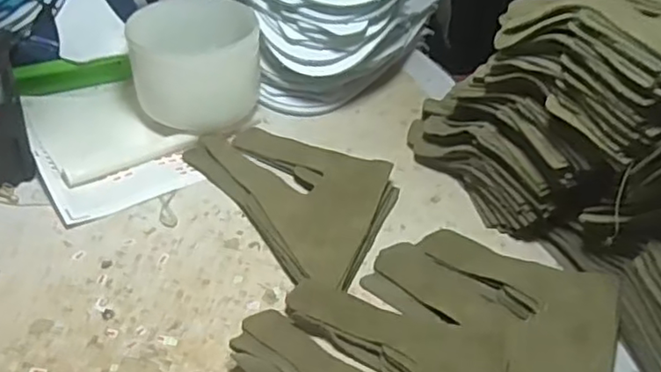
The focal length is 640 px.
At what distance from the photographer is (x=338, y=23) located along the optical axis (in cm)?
61.8

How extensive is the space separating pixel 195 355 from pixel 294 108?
0.32 m

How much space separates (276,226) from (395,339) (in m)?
0.14

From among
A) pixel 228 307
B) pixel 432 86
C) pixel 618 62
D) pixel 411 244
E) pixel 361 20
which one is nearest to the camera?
pixel 618 62

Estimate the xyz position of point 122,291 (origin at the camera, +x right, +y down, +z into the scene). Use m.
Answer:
(-0.164, 0.083, 0.487)

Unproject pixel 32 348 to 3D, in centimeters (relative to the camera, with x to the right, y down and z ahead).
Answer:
(-21.4, 11.7, 43.8)

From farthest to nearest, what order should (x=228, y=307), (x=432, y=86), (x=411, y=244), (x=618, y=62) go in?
1. (x=432, y=86)
2. (x=411, y=244)
3. (x=228, y=307)
4. (x=618, y=62)

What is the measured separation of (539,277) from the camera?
524 mm

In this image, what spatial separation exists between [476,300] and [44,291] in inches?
13.29

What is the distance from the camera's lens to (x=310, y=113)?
691 mm

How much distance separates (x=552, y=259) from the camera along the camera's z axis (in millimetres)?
572

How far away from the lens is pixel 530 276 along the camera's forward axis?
0.53m

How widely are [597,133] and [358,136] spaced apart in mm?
261

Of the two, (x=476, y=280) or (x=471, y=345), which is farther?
(x=476, y=280)

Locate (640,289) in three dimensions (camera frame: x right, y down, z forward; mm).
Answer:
(236, 81, 501)

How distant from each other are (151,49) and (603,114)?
1.265ft

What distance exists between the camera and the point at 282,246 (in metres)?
0.52

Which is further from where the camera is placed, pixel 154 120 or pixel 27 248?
pixel 154 120

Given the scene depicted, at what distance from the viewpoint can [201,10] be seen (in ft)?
2.11

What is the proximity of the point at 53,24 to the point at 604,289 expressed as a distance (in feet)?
1.92

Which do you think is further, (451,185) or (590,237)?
(451,185)

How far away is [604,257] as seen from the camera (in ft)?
1.76

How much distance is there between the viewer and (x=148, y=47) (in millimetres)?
593
